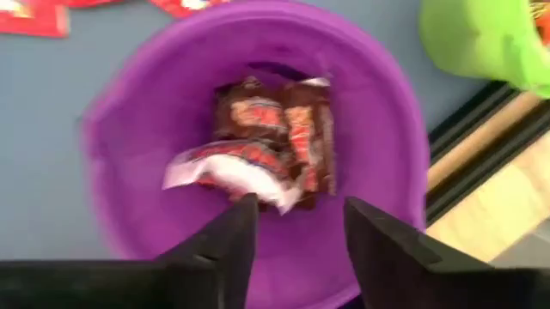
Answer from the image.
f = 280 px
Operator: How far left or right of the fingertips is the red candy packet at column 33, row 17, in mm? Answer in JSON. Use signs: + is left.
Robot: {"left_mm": 203}
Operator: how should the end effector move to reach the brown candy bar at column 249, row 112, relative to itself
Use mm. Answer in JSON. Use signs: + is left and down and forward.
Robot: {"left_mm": 27, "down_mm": -21, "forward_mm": 74}
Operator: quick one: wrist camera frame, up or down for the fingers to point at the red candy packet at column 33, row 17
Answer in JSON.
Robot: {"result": "up"}
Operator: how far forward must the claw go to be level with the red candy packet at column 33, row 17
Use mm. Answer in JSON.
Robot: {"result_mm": 146}
